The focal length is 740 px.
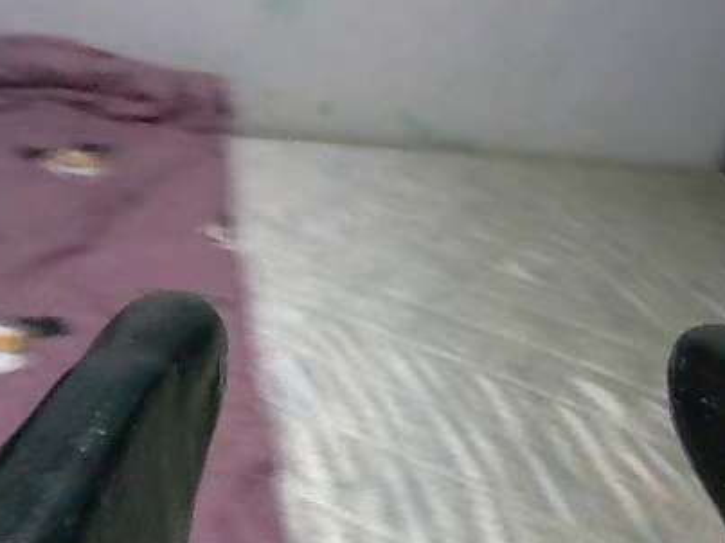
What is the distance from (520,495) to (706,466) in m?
0.62

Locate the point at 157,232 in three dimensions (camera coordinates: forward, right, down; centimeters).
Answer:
(97.6, -26.7, -5.0)

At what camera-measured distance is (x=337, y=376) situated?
2.605 ft

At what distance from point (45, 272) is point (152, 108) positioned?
52.3 centimetres

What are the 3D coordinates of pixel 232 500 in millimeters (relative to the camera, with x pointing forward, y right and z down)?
(580, -102, 182)

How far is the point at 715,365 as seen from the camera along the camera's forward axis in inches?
3.46

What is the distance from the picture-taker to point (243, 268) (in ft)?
3.19

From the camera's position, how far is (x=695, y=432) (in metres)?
0.09

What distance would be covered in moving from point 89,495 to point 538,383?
2.687ft

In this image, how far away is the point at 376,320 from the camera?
90.9 cm

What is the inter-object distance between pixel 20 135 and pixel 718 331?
1.24 meters

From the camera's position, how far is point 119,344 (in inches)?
3.30

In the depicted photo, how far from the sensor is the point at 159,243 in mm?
951

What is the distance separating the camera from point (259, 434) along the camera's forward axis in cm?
66.7

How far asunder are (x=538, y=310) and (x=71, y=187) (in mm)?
670

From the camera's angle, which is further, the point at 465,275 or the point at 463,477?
the point at 465,275

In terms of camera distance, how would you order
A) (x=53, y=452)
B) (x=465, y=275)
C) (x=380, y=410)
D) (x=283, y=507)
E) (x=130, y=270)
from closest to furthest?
(x=53, y=452) < (x=283, y=507) < (x=380, y=410) < (x=130, y=270) < (x=465, y=275)

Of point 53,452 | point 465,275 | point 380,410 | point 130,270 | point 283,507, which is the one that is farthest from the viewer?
point 465,275

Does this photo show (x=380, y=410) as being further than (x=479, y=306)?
No

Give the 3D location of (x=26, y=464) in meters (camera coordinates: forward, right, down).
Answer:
(0.063, -0.029, 0.017)

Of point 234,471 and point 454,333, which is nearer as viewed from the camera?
point 234,471

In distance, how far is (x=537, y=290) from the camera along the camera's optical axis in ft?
3.46

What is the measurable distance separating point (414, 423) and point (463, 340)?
0.19 meters
